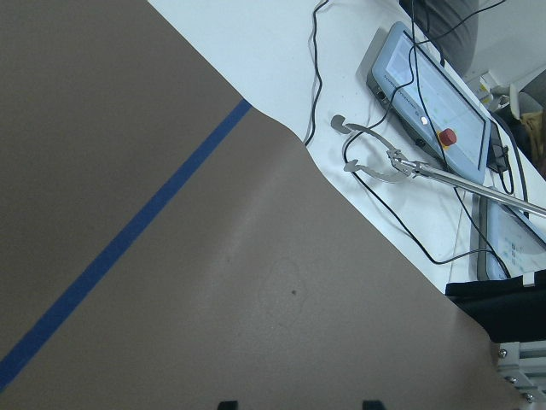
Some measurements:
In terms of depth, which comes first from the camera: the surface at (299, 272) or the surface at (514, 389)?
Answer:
Going with the surface at (299, 272).
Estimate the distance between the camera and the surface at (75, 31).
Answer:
The depth is 0.28 m.
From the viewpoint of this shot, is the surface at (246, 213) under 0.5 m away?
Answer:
yep
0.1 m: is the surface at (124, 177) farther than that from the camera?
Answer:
yep
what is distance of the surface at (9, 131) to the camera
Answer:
Close to 0.23 m.
